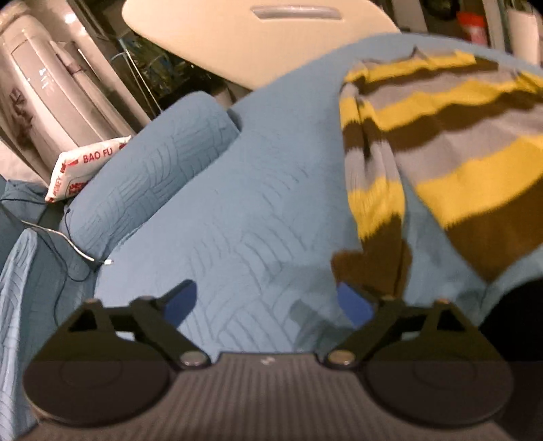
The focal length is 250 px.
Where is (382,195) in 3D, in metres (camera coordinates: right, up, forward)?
(0.118, 0.037, 0.241)

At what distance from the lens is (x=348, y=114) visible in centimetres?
35.1

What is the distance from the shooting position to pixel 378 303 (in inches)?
3.87

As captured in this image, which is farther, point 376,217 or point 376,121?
point 376,121

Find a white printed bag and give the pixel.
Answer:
[85, 166]

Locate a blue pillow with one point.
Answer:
(146,176)

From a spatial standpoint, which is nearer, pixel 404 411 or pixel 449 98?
pixel 404 411

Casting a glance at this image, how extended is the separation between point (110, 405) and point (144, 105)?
6.325 feet

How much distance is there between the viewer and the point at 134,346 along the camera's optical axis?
2.38 inches

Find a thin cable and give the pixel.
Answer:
(69, 240)

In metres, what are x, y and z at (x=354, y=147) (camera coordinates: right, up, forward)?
(0.114, 0.111, 0.309)

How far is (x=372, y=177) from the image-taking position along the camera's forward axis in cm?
26.4

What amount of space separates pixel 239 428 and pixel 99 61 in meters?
1.91

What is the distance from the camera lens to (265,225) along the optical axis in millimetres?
306

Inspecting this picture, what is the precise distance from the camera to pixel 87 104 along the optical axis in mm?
1029

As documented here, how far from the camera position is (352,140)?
319 mm

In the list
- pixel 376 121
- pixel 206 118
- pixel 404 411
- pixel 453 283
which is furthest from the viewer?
pixel 206 118

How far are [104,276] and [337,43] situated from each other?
1.16 meters

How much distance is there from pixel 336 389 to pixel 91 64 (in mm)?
1918

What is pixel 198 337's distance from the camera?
0.824ft
